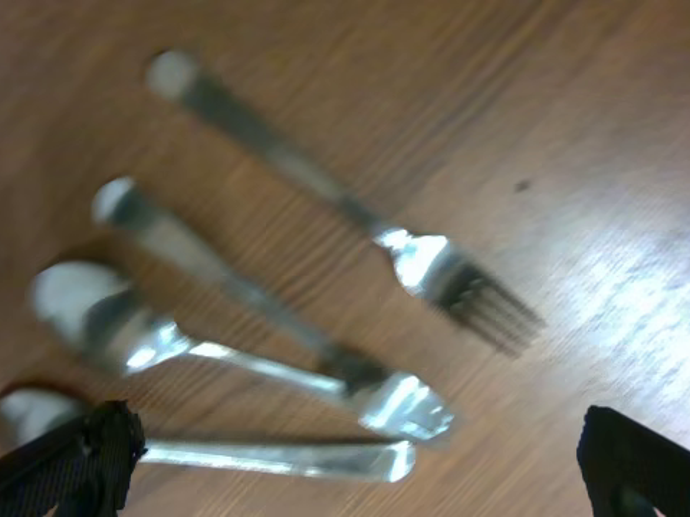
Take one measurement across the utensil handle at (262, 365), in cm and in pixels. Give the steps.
Physical size: about 7.1 cm
Opposite edges: (197, 344), (347, 394)
Size in pixels = sqrt((347 - 197)^2 + (394 - 344)^2) = 158 px
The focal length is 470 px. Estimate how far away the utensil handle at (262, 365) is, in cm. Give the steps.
Distance from the camera = focal length * physical size / size in pixels = 470 * 7.1 / 158 = 21.1 cm
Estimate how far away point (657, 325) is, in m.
0.221
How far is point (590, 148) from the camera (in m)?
0.206
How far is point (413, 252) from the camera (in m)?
0.207
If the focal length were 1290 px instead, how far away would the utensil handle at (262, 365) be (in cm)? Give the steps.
Distance from the camera = focal length * physical size / size in pixels = 1290 * 7.1 / 158 = 58.0 cm
